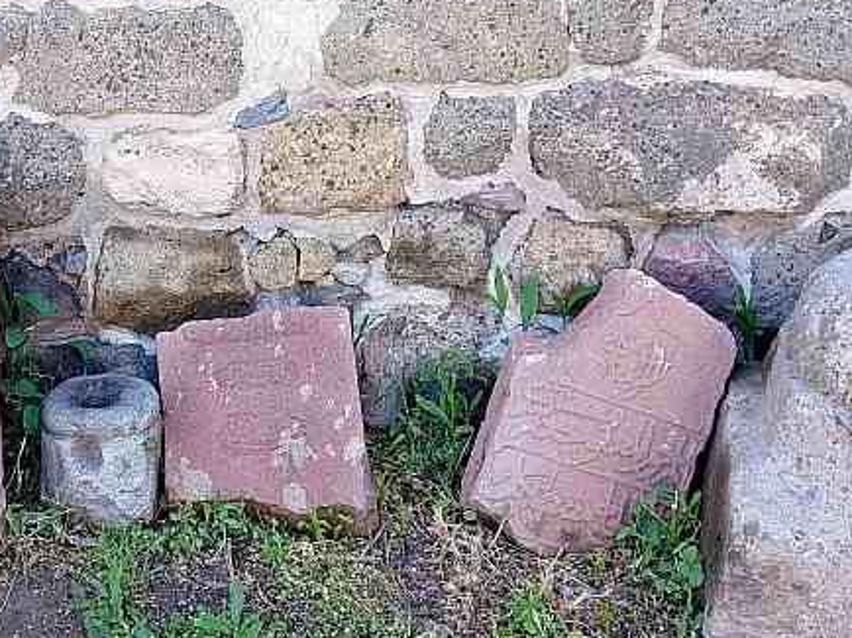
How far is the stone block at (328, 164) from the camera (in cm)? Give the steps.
Endpoints: (247, 157), (408, 157)
Actual span: about 35.9 cm
Span in pixels = 408 - 247 = 161 px
Focal length: about 1690 px
Depth = focal length * actual span / span in pixels = 1690 * 35.9 / 161 = 376.8 cm
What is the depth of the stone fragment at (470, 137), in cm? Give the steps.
Endpoints: (424, 137), (513, 137)
Actual span: about 18.8 cm
Span in pixels = 513 - 424 = 89 px
Depth = focal length * actual span / span in pixels = 1690 * 18.8 / 89 = 357.0 cm
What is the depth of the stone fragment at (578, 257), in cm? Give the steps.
Endpoints: (512, 262), (628, 261)
Actual span: about 23.1 cm
Span in pixels = sqrt((628 - 512)^2 + (262 - 261)^2) = 116 px
Depth = focal length * actual span / span in pixels = 1690 * 23.1 / 116 = 336.5 cm
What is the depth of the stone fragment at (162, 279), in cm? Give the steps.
Endpoints: (92, 292), (252, 295)
Actual span: about 33.1 cm
Span in pixels = sqrt((252 - 92)^2 + (295 - 292)^2) = 160 px
Depth = focal length * actual span / span in pixels = 1690 * 33.1 / 160 = 349.6 cm
